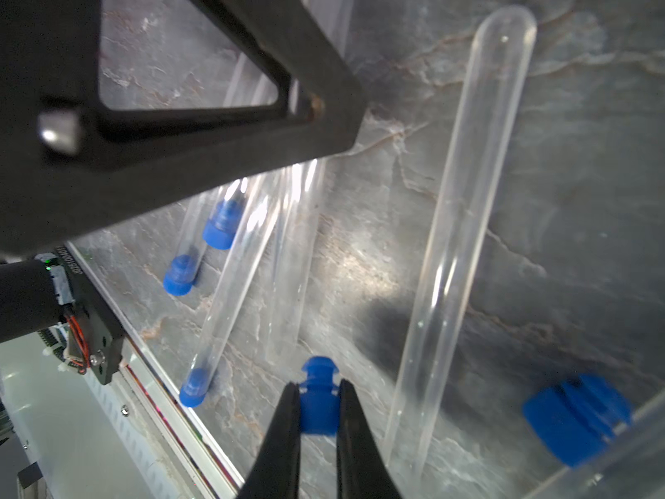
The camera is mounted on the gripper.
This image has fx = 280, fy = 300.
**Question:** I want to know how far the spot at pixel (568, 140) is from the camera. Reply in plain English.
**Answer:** It's about 76 mm away.

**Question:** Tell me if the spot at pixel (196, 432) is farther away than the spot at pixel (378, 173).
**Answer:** Yes.

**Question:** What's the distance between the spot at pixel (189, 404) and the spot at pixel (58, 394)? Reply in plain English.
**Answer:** Just about 328 mm.

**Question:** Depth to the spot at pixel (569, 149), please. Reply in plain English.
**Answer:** I'd say 76 mm.

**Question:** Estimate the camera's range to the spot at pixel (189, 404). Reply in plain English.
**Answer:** Looks like 164 mm.

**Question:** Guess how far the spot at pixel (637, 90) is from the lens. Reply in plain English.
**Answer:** Approximately 69 mm.

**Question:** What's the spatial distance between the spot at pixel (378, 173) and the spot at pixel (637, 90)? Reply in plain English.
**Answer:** approx 63 mm

